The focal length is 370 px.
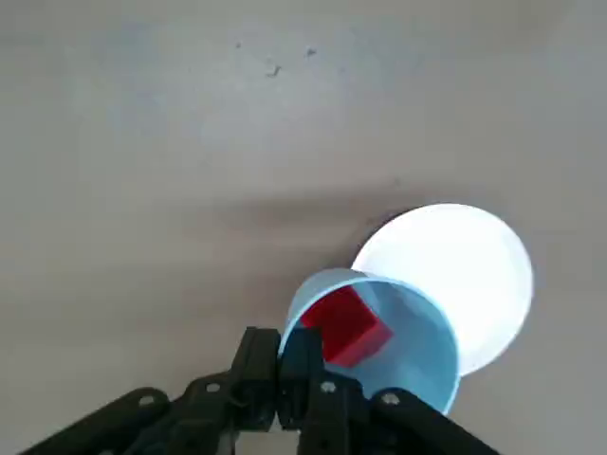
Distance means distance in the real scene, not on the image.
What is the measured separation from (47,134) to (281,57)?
0.21 m

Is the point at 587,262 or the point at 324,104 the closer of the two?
the point at 324,104

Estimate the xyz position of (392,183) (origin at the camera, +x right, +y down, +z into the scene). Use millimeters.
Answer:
(80, -45, 343)

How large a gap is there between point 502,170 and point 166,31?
324 mm

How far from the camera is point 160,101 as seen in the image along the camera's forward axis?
31.8 centimetres

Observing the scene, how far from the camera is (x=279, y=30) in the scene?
30.9 cm

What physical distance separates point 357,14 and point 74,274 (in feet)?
1.15

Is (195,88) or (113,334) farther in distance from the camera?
(113,334)

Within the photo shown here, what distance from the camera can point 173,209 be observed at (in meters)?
0.34

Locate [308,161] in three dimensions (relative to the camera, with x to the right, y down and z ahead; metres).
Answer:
(0.002, -0.064, 0.335)

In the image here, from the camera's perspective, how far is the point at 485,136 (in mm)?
337

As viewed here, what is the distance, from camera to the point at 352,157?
1.103ft

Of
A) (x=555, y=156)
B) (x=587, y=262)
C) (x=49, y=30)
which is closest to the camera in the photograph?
(x=49, y=30)

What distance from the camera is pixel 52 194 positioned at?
332 mm

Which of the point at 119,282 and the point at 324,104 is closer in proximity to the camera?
the point at 324,104

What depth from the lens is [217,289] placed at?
0.36m

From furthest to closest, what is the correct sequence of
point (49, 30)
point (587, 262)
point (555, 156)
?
point (587, 262) → point (555, 156) → point (49, 30)

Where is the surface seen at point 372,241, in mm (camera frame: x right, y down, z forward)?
(60, 9, 337)

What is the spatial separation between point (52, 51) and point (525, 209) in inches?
17.66

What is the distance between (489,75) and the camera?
32.5cm

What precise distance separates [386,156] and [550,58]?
168 millimetres

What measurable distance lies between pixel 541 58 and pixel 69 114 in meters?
0.42

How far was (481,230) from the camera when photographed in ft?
1.12
